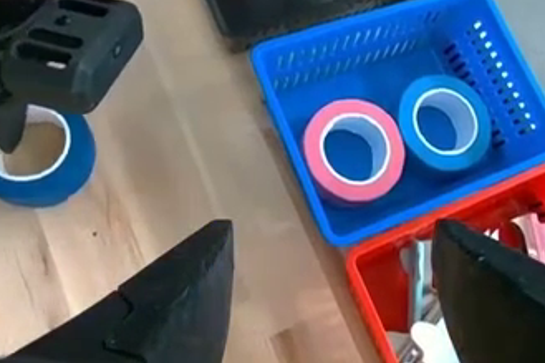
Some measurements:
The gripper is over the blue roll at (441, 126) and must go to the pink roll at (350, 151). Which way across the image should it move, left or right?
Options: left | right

left

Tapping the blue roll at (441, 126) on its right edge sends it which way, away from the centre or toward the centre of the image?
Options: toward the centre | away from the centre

toward the centre

